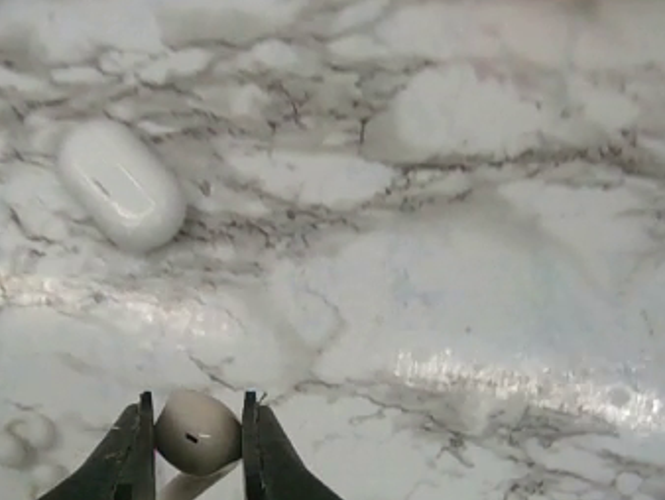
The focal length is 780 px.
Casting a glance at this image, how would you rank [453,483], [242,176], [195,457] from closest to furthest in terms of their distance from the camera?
1. [195,457]
2. [453,483]
3. [242,176]

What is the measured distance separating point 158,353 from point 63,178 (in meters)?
0.090

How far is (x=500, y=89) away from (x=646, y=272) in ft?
0.339

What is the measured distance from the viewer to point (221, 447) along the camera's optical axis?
135mm

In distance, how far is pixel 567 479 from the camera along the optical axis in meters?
0.331

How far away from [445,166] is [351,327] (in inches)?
3.34

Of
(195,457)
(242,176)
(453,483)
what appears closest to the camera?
(195,457)

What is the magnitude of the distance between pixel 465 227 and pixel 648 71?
10.9 centimetres

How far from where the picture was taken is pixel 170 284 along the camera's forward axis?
34.7 cm

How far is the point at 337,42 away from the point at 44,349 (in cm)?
19.8

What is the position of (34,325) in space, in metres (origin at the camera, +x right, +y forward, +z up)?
(-0.137, 0.341, -0.035)

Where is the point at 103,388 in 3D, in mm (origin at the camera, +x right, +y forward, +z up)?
(-103, 335, -62)

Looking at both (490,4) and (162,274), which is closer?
(162,274)

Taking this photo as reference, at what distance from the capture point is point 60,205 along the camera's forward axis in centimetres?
35.5

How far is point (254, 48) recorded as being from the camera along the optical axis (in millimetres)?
374

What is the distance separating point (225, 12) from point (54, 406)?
20.3 centimetres

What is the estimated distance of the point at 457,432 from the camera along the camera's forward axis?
0.335 metres

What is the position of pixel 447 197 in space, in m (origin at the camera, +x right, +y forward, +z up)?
(0.050, 0.359, 0.022)

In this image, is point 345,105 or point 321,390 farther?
point 345,105

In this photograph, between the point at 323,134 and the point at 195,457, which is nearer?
the point at 195,457

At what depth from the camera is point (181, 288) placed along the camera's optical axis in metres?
0.347

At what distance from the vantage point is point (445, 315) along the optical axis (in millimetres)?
346

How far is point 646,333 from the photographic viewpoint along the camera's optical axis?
0.346 meters
